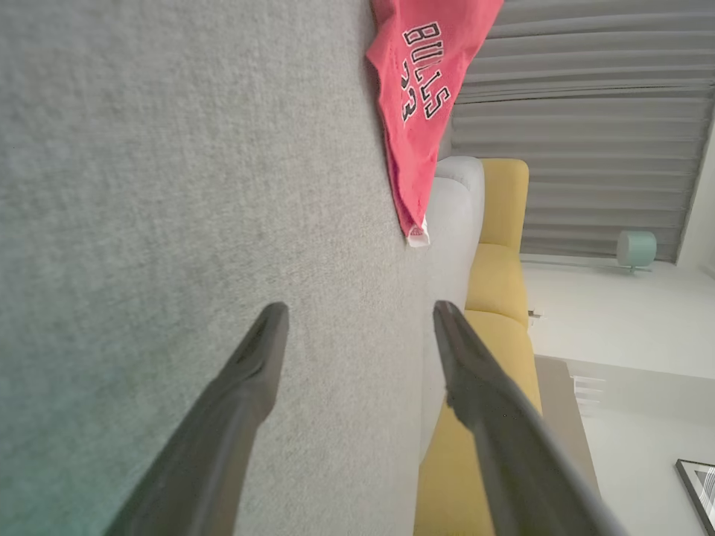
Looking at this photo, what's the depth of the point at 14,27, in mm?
I'd estimate 59 mm.
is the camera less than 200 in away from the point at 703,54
yes
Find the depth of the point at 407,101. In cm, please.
Roughly 23.9 cm.
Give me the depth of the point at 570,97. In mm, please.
About 3104 mm from the camera.
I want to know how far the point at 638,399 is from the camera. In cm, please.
Close to 179.4 cm.
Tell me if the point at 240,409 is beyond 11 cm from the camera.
no
